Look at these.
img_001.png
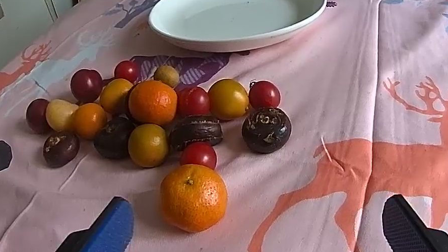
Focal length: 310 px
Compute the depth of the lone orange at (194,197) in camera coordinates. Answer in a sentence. The camera is 7.3 inches from the lone orange at (194,197).
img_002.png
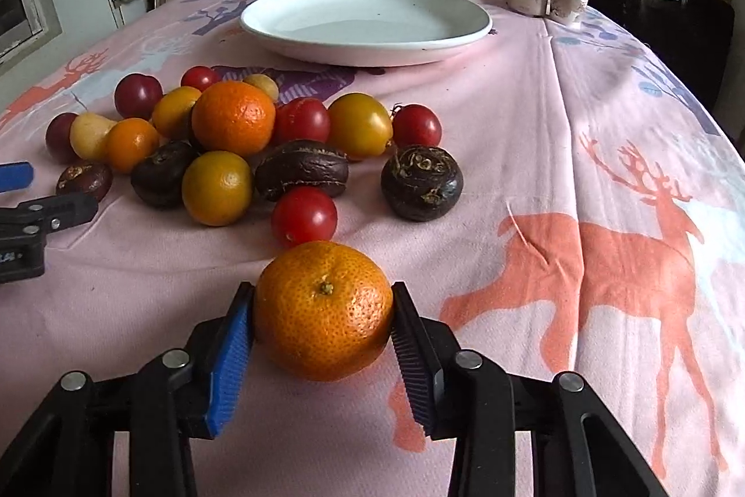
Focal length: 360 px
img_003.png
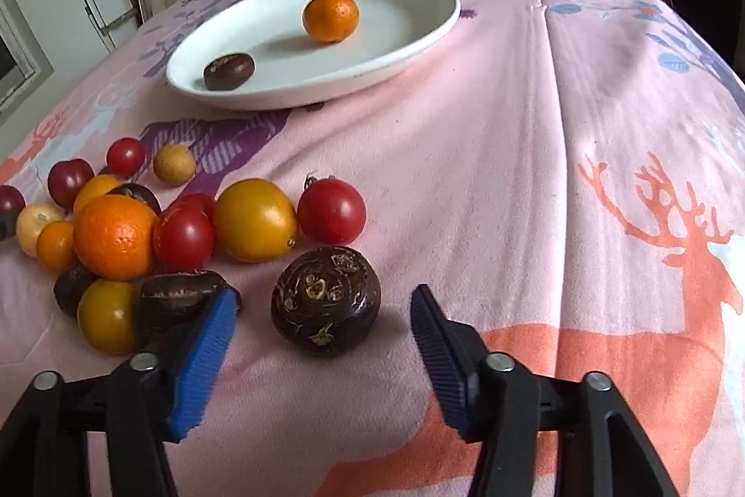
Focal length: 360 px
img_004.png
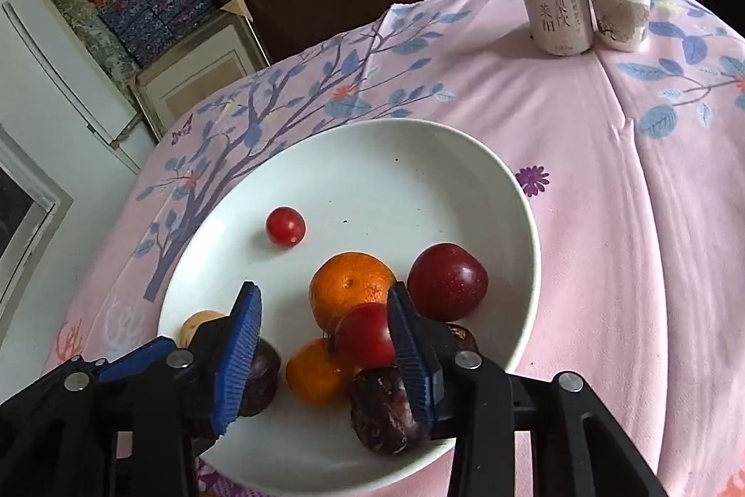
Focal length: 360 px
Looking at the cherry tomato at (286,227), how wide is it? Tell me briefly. Somewhere near 1.1 inches.
